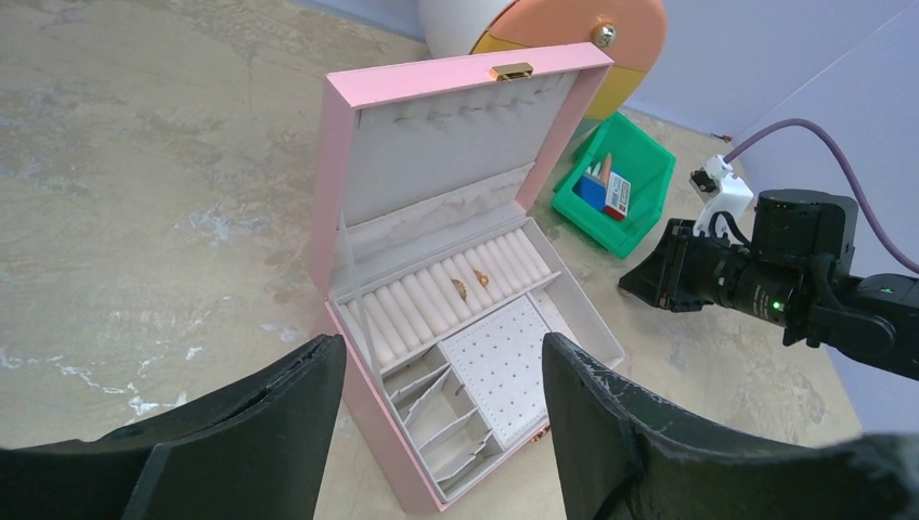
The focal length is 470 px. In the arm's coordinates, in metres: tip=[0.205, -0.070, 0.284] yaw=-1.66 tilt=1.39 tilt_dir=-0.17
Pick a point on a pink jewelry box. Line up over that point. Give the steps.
Pink jewelry box: pixel (438, 270)
Going straight down, the gripper lands at: (312, 461)
Offset right in the image ≈ 0.074 m
Offset up in the image ≈ 0.154 m
Image right, in the arm's axes = (cos(yaw), sin(yaw)) = (cos(-1.66), sin(-1.66)) = (-0.089, -0.996)
Image up, in the arm's axes = (-sin(yaw), cos(yaw)) = (0.996, -0.089)
Move = offset right * image right + offset up * image up = 0.074 * (-0.089, -0.996) + 0.154 * (0.996, -0.089) = (0.147, -0.087) m
Goal = tip + move = (0.205, -0.070) + (0.147, -0.087) = (0.352, -0.157) m
Length of the move = sqrt(0.147^2 + (-0.087)^2) = 0.171 m
Lined up already (within 0.02 m)? 0.171 >= 0.02, so no
